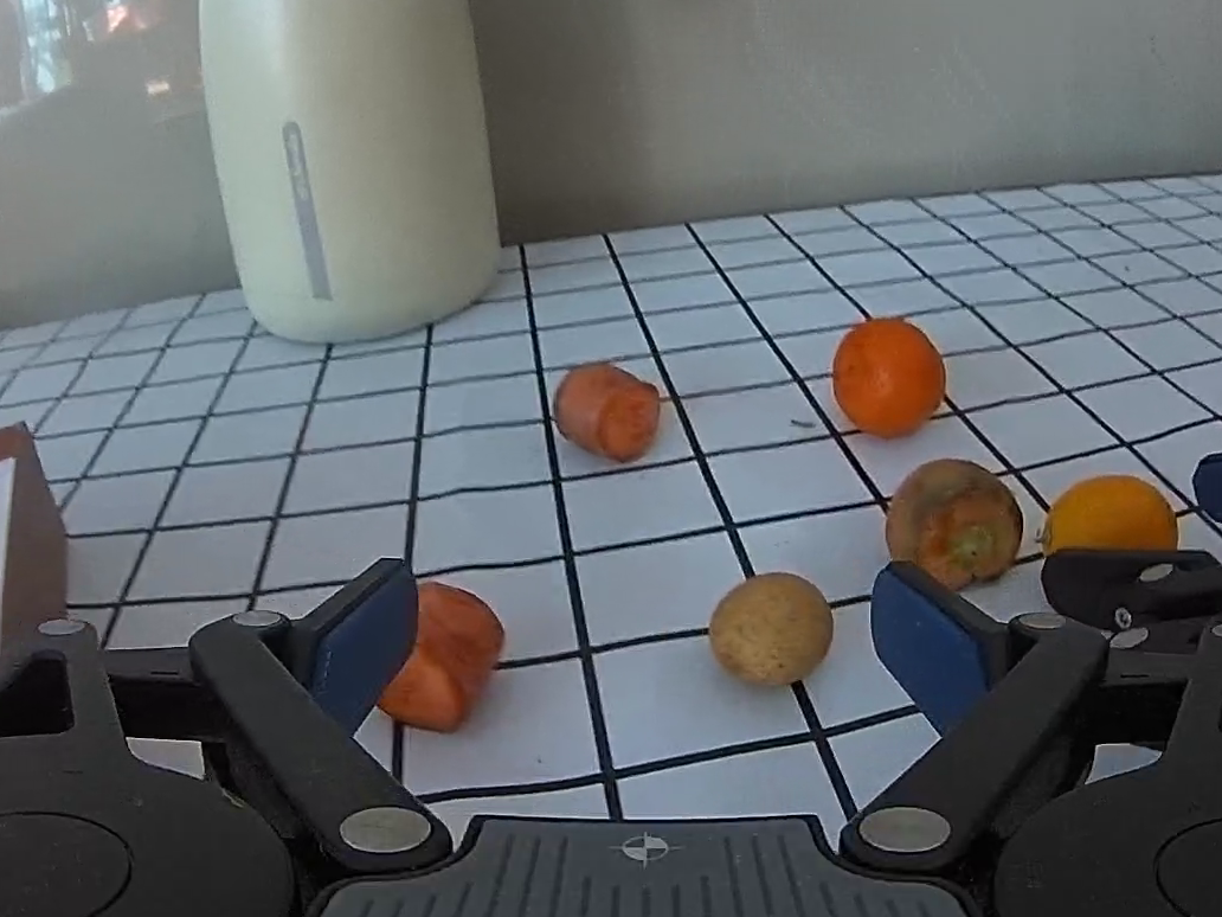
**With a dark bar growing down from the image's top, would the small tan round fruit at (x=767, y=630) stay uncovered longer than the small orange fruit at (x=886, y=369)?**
yes

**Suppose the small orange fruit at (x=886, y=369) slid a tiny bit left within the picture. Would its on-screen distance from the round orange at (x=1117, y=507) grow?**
yes

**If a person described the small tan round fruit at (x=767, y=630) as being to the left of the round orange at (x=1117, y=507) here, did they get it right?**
yes

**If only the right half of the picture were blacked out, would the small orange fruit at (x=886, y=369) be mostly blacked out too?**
yes

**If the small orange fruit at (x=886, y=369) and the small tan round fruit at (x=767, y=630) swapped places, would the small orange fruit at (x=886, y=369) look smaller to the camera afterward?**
no

